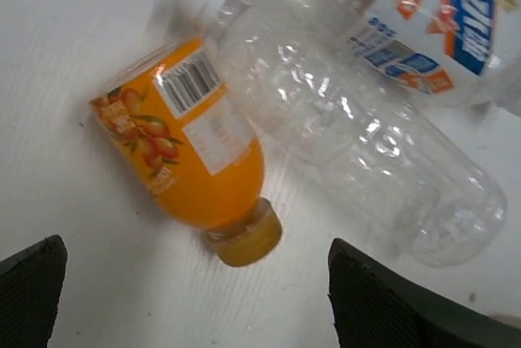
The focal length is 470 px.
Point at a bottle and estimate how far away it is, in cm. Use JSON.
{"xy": [375, 151], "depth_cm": 29.7}
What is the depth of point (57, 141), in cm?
26.8
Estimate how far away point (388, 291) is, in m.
0.099
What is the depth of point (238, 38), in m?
0.253
